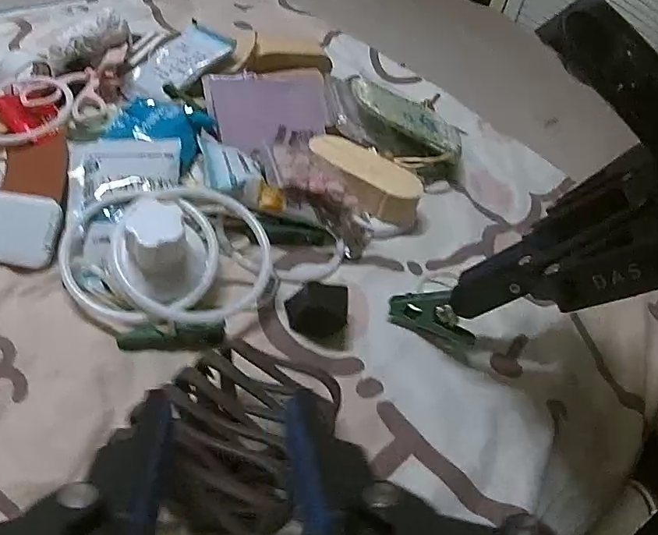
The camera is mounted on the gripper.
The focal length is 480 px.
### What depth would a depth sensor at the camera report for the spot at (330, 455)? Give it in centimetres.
9.7

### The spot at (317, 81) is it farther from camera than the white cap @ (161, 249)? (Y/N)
Y

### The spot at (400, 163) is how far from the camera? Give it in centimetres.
33.9

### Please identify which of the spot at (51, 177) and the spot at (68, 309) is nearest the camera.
spot at (68, 309)

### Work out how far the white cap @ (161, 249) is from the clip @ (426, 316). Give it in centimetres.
13.9

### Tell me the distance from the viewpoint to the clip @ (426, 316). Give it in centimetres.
25.0

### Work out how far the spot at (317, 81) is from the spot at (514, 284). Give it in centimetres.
22.2

